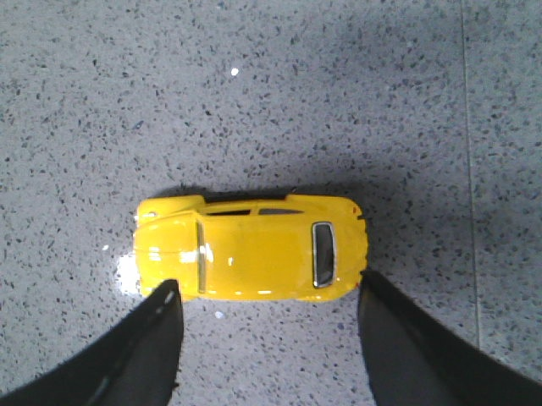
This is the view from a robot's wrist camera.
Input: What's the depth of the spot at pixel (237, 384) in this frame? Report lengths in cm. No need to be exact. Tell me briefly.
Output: Depth: 20 cm.
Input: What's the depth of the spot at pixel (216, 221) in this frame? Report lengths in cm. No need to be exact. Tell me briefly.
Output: Depth: 17 cm.
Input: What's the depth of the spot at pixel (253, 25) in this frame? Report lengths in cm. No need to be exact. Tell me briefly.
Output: Depth: 20 cm.
